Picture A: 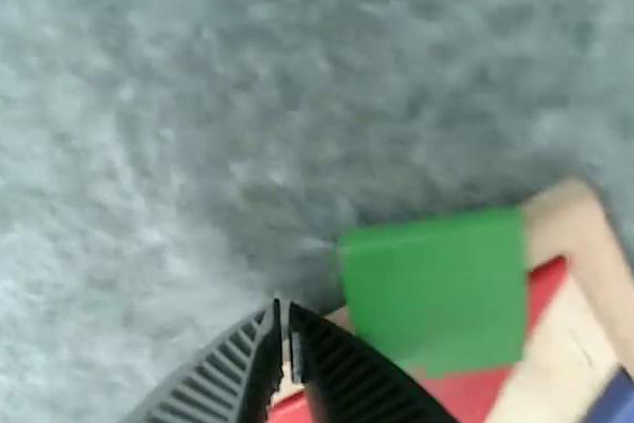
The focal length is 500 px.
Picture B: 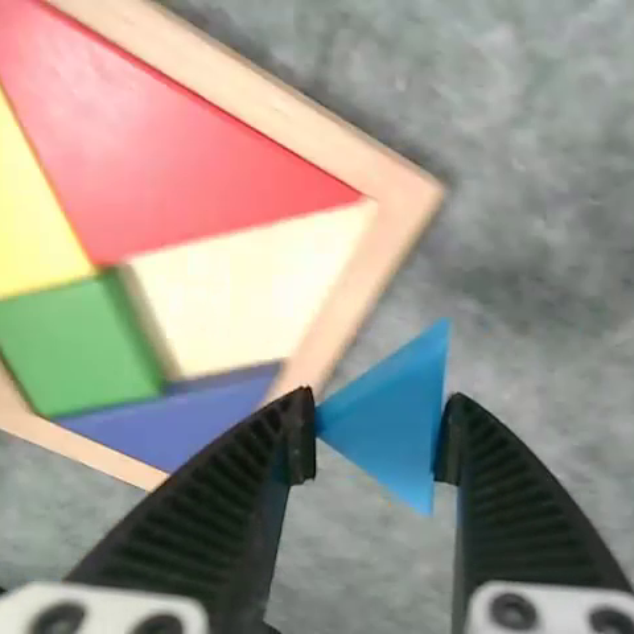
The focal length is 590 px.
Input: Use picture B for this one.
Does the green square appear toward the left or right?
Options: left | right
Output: left
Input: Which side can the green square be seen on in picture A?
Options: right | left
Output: right
